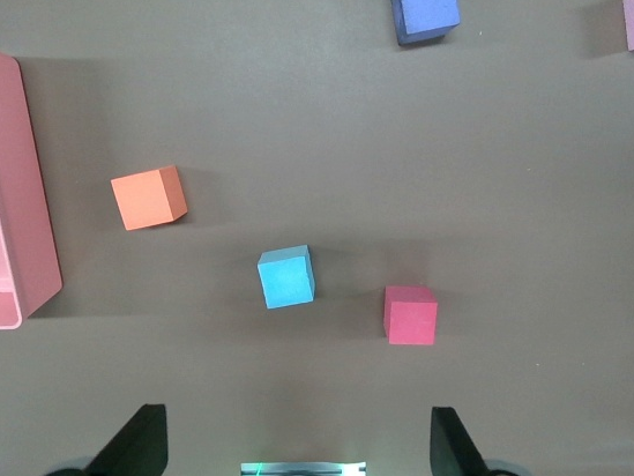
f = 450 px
**Depth reading at the red block near (409, 314)?
1) 55.9 centimetres 2) 25.6 centimetres**
1) 55.9 centimetres

**i need the depth for the pink bin near (28, 227)
1) 91.8 centimetres 2) 54.7 centimetres**
2) 54.7 centimetres

**Let me know the depth of pixel (94, 54).
1) 55.1 centimetres 2) 115.1 centimetres**
1) 55.1 centimetres

